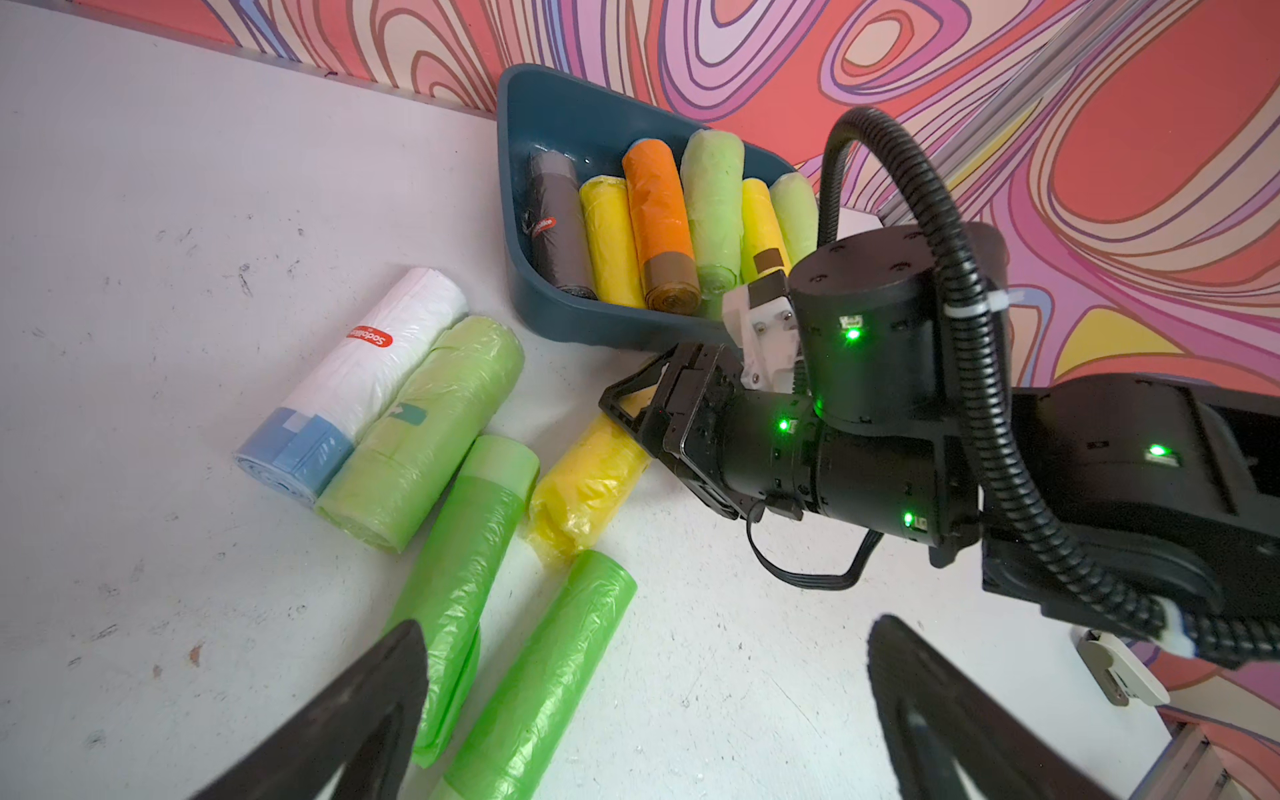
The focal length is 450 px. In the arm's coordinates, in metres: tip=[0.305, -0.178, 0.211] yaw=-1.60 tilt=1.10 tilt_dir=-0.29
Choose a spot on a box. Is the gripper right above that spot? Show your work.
Box: pixel (553, 313)
Going straight down, the gripper lands at: (482, 680)
Gap right in the image ≈ 0.001 m
Gap up in the image ≈ 0.202 m
Image right, in the arm's axes = (cos(yaw), sin(yaw)) = (cos(-1.60), sin(-1.60)) = (-0.029, -1.000)
Image up, in the arm's axes = (-sin(yaw), cos(yaw)) = (1.000, -0.029)
Move = gap right × image right + gap up × image up = 0.001 × (-0.029, -1.000) + 0.202 × (1.000, -0.029) = (0.202, -0.007) m
Goal = tip + move = (0.305, -0.178) + (0.202, -0.007) = (0.507, -0.185) m
Length of the move = √(0.202² + (-0.007)²) = 0.202 m
Lined up (within 0.02 m)? 0.202 ≥ 0.02, so no
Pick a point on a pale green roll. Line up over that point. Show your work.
Pale green roll: pixel (424, 423)
Going straight down, the gripper lands at: (482, 680)
Gap right in the image ≈ -0.058 m
Gap up in the image ≈ 0.110 m
Image right, in the arm's axes = (cos(yaw), sin(yaw)) = (cos(-1.60), sin(-1.60)) = (-0.029, -1.000)
Image up, in the arm's axes = (-sin(yaw), cos(yaw)) = (1.000, -0.029)
Move = gap right × image right + gap up × image up = -0.058 × (-0.029, -1.000) + 0.110 × (1.000, -0.029) = (0.112, 0.055) m
Goal = tip + move = (0.305, -0.178) + (0.112, 0.055) = (0.417, -0.123) m
Length of the move = √(0.112² + 0.055²) = 0.125 m
Lined up before the move (within 0.02 m)? 0.125 ≥ 0.02, so no
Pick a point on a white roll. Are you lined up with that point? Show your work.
White roll: pixel (373, 373)
Going straight down, the gripper lands at: (482, 680)
Gap right in the image ≈ -0.091 m
Gap up in the image ≈ 0.137 m
Image right, in the arm's axes = (cos(yaw), sin(yaw)) = (cos(-1.60), sin(-1.60)) = (-0.029, -1.000)
Image up, in the arm's axes = (-sin(yaw), cos(yaw)) = (1.000, -0.029)
Move = gap right × image right + gap up × image up = -0.091 × (-0.029, -1.000) + 0.137 × (1.000, -0.029) = (0.140, 0.087) m
Goal = tip + move = (0.305, -0.178) + (0.140, 0.087) = (0.445, -0.091) m
Length of the move = √(0.140² + 0.087²) = 0.165 m
Lined up (within 0.02 m)? 0.165 ≥ 0.02, so no
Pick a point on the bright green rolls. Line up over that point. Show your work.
Bright green rolls: pixel (547, 666)
Going straight down, the gripper lands at: (482, 680)
Gap right in the image ≈ 0.025 m
Gap up in the image ≈ 0.005 m
Image right, in the arm's axes = (cos(yaw), sin(yaw)) = (cos(-1.60), sin(-1.60)) = (-0.029, -1.000)
Image up, in the arm's axes = (-sin(yaw), cos(yaw)) = (1.000, -0.029)
Move = gap right × image right + gap up × image up = 0.025 × (-0.029, -1.000) + 0.005 × (1.000, -0.029) = (0.004, -0.025) m
Goal = tip + move = (0.305, -0.178) + (0.004, -0.025) = (0.309, -0.203) m
Length of the move = √(0.004² + (-0.025)²) = 0.025 m
Lined up before the move (within 0.02 m)? 0.025 ≥ 0.02, so no
